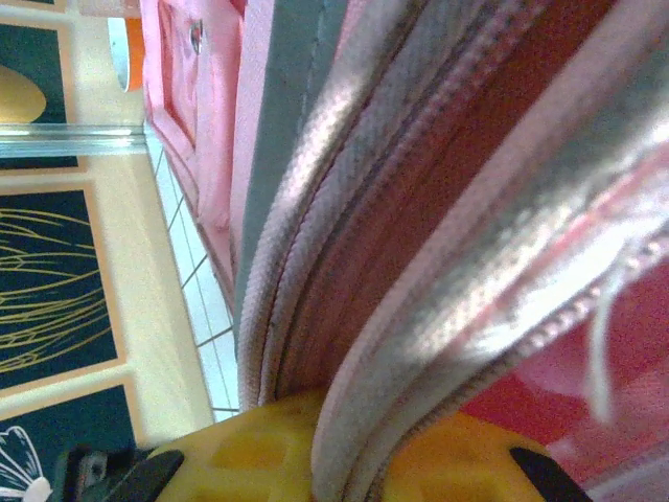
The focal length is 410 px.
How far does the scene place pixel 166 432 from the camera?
0.684 meters

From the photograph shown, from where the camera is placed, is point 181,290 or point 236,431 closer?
point 236,431

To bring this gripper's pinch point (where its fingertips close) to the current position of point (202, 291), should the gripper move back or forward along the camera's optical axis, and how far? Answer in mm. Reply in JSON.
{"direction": "forward", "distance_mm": 487}

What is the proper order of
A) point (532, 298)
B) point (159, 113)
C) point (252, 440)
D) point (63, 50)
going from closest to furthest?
point (532, 298) < point (252, 440) < point (159, 113) < point (63, 50)

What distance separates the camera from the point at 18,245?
26.12 inches

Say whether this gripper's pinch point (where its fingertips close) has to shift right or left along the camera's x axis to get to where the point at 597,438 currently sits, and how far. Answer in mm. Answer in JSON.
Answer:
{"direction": "right", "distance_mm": 93}

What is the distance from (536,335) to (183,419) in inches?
29.86

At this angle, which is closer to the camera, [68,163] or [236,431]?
[236,431]

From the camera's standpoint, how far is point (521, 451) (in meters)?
0.062

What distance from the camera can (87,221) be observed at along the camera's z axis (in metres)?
0.721

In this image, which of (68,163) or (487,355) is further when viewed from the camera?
(68,163)

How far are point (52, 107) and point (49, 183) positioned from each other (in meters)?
0.130

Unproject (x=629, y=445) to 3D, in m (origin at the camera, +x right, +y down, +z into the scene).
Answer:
(0.103, 0.066, 0.143)

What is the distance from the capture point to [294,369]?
84mm

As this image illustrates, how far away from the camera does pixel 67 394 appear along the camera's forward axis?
635 millimetres

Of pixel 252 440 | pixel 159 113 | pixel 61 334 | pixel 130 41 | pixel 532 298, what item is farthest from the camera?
pixel 61 334

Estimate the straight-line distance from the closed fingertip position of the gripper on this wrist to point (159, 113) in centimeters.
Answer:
28.7

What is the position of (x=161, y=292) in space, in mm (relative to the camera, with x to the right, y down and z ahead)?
(-311, 66, 741)

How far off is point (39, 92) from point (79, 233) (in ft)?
0.750

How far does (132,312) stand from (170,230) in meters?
0.164

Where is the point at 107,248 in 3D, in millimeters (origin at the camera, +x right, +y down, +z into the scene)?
(-400, -12, 722)

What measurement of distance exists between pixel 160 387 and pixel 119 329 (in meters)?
0.119

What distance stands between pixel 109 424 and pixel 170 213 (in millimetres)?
347

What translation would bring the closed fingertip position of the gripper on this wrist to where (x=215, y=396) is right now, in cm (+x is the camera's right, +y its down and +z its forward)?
(-18.0, 17.8, 52.6)

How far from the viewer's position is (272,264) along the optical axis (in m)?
0.074

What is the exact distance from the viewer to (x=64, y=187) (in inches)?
28.39

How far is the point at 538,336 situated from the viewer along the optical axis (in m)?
0.050
